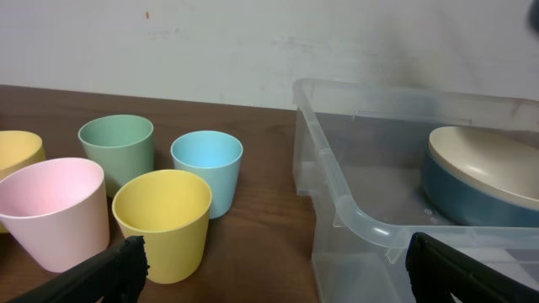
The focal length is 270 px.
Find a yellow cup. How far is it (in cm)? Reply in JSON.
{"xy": [164, 220], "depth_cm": 27.6}
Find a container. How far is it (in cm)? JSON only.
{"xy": [345, 206], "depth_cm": 17.0}
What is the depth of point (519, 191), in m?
0.36
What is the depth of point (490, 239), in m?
0.16
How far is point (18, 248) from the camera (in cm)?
26.8
